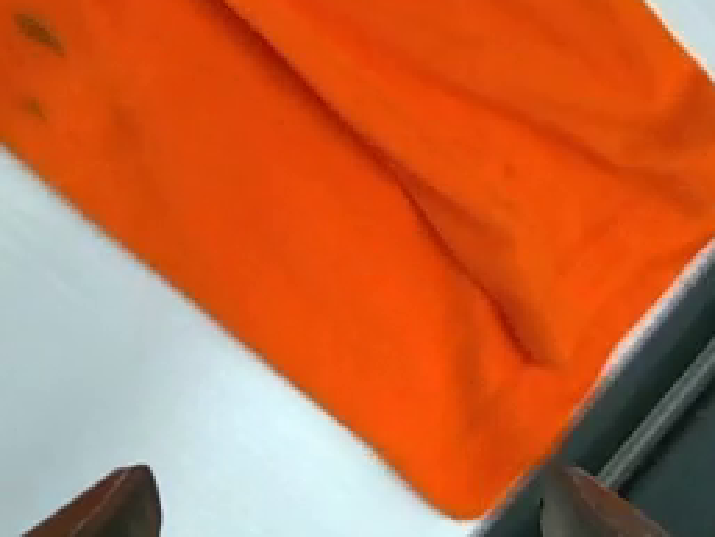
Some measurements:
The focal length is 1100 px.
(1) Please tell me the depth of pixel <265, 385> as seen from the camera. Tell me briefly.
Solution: Estimated at 353mm.
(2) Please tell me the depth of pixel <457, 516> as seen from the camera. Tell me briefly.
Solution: Estimated at 376mm.
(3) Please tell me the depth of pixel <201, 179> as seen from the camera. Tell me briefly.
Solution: Estimated at 327mm.
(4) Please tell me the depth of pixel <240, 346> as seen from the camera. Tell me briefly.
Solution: Estimated at 348mm.
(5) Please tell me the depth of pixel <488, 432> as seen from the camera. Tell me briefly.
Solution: Estimated at 370mm.
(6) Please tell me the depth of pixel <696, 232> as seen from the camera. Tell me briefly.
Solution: Estimated at 377mm.
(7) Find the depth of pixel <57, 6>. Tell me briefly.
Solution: 305mm.
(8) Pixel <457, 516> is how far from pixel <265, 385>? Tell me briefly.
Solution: They're about 83mm apart.
